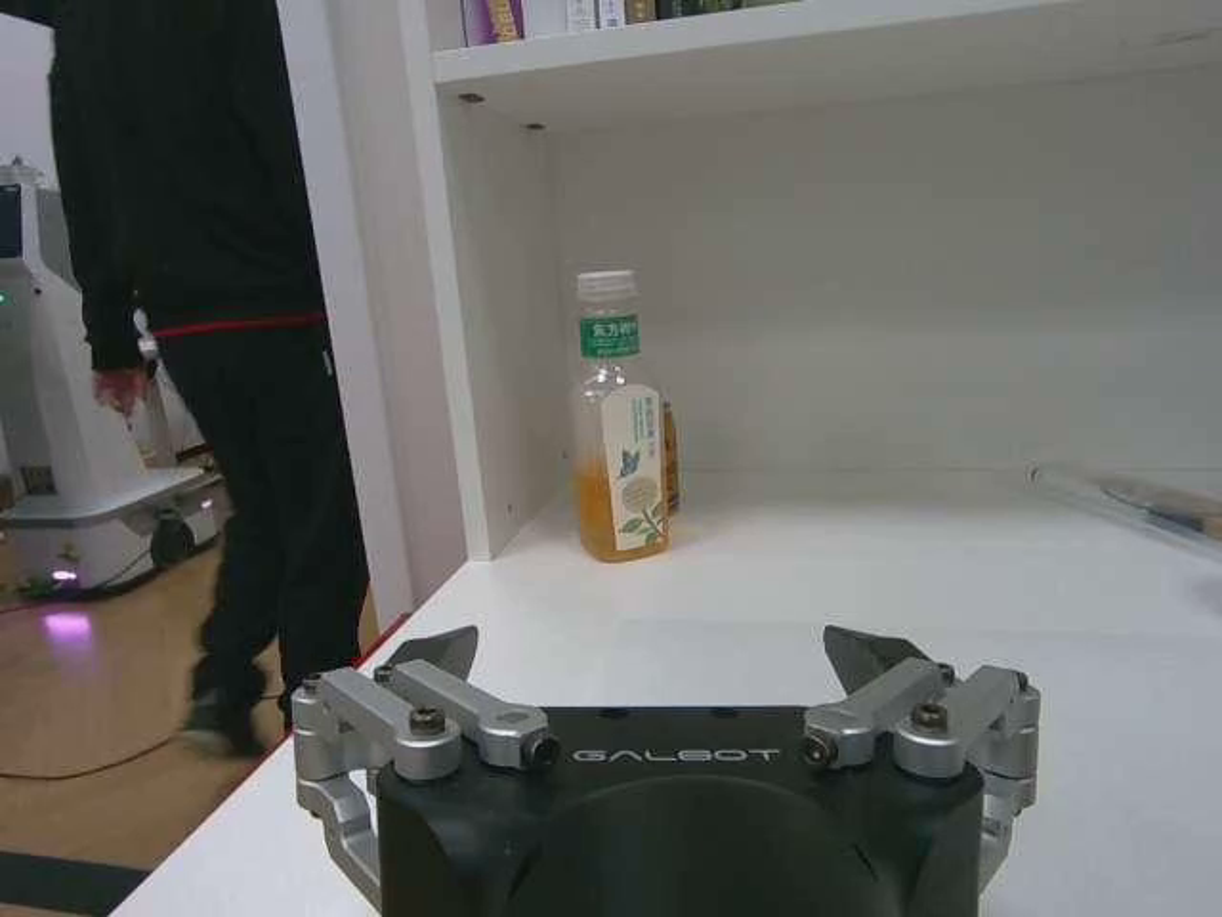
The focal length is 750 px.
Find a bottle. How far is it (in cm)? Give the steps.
Pixel: (617, 402)
Opposite edges: (610, 271), (624, 559)
Span in the image = sqrt((624 - 610)^2 + (559 - 271)^2) = 288 px
Real span ≈ 20.2 cm
Depth = focal length * real span / span in the image = 750 * 20.2 / 288 = 52.6 cm
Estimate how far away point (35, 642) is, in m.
2.18
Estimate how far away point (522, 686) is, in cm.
39.5
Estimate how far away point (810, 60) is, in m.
0.48
